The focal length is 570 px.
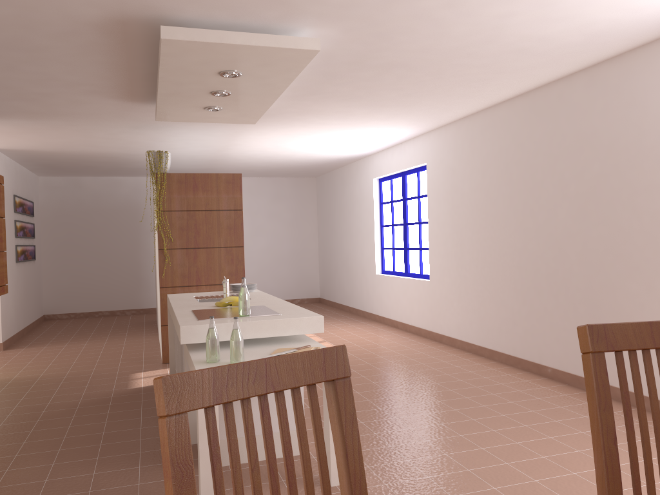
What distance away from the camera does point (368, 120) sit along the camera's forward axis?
608 cm

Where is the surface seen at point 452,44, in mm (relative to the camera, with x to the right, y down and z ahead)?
(805, -1328, 3746)

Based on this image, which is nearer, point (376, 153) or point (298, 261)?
point (376, 153)

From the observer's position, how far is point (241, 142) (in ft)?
23.4

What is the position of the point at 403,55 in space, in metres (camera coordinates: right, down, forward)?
(0.50, -1.32, 3.93)

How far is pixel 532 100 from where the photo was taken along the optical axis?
16.4 ft

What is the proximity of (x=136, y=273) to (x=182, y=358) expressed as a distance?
6.75m

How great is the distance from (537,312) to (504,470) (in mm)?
2297

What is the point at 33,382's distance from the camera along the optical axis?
5.33 meters

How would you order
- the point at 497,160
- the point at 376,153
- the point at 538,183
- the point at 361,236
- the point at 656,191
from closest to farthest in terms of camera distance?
the point at 656,191 → the point at 538,183 → the point at 497,160 → the point at 376,153 → the point at 361,236

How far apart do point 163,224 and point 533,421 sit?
405 centimetres

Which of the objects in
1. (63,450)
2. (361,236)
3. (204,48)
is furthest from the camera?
(361,236)

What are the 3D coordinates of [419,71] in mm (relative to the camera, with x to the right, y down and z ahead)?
(674, -1331, 4315)

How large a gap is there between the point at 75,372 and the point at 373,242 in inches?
178

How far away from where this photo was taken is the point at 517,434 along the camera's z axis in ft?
11.6

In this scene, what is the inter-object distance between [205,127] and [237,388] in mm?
5657

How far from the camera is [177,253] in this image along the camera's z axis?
19.8 feet

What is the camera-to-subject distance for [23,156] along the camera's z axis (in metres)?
7.75

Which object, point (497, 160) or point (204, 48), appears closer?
point (204, 48)

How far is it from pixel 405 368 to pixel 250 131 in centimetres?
312

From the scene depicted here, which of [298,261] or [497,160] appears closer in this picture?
[497,160]

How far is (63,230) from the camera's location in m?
10.0

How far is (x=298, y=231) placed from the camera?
37.1ft
